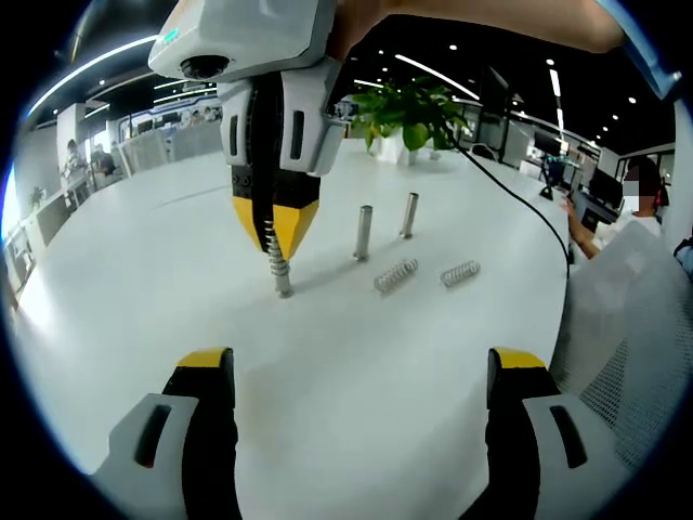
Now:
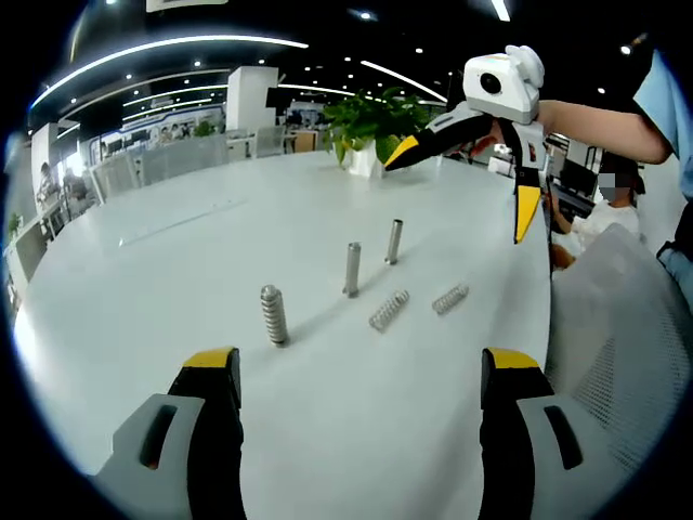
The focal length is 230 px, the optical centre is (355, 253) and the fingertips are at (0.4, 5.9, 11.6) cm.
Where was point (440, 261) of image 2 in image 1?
[454, 240]
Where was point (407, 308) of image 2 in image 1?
[415, 276]
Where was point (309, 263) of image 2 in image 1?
[324, 230]
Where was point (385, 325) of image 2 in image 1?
[390, 289]
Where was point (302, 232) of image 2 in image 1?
[323, 205]
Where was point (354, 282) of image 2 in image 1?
[364, 245]
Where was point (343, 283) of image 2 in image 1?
[354, 247]
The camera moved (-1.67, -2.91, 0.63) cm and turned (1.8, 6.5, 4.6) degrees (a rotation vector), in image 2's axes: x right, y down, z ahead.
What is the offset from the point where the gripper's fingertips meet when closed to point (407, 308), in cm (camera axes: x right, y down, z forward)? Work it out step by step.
Match in image 1: (415, 276)
Lens distortion: small
Without the rotation = (415, 276) rotated by (-1.8, -6.5, -4.6) degrees = (390, 279)
Disparity in y = 279 − 308 = -29 px
Pixels from centre = 279 − 253 = 26 px
Depth = (focal length × move down − pixels from centre × move ahead) / disparity = (230 × (-2.91) − 26 × 0.63) / (-29) = (-669.3 − 16.38) / (-29) = -685.68 / (-29) = 23.6 cm
Right of the camera ≈ 5.5 cm
Down from the camera ≈ 5.8 cm
Offset = (right, down, depth) − fingertips = (5.5, 5.8, 23.6) − (0.4, 5.9, 11.6) = (5.1, -0.1, 12.0) cm
If I closed now, would that point be between the fingertips? no
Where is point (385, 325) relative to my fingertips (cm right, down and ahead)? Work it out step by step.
Match in image 1: (390, 289)
Lens distortion: too large to triangulate
Depth by eye ≈ 20.5 cm
Right of the camera ≈ 2.8 cm
Down from the camera ≈ 6.7 cm
Offset = (right, down, depth) − fingertips = (2.8, 6.7, 20.5) − (0.4, 5.9, 11.6) = (2.4, 0.8, 8.9) cm
If I closed now, would that point be between the fingertips? no
